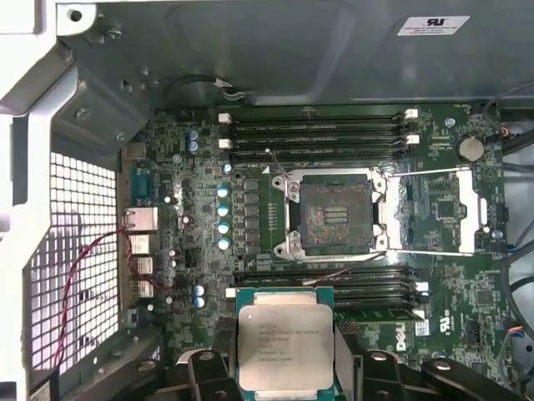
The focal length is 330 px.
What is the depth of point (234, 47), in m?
0.183
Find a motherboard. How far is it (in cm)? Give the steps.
Pixel: (370, 202)
Edges: (143, 244), (505, 241)
Apparent size = √((505 - 143)² + (244 - 241)²) = 362 px
Physical size ≈ 29.2 cm
Distance from the camera = focal length · physical size / apparent size = 330 · 29.2 / 362 = 26.6 cm
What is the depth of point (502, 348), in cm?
27.0
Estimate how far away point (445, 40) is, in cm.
18.0
